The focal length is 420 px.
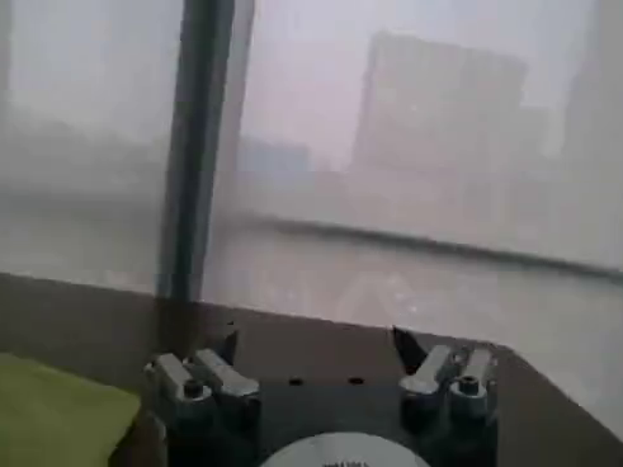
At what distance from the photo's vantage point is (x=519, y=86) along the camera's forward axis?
2.967 feet

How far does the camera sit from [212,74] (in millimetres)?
862

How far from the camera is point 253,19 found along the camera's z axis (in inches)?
33.64

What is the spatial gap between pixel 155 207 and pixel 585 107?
0.957 metres

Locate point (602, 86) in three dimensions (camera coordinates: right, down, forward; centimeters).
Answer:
(62.6, -31.5, 90.8)

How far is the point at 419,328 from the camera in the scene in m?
0.953

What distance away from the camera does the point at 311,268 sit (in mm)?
924

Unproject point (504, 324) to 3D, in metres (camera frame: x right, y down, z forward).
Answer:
(0.444, 0.210, 0.963)

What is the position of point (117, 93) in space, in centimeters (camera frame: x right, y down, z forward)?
(-40.3, -29.0, 84.4)

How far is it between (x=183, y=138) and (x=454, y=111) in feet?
1.922

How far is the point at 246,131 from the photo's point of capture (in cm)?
88.0

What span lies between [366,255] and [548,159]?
0.455 meters

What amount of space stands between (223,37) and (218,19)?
36mm

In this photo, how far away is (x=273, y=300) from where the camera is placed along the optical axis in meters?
0.926

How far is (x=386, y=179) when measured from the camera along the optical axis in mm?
913

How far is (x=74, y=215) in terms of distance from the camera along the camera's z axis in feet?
2.831

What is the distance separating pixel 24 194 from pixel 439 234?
0.898m

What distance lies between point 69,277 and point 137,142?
32.9 centimetres
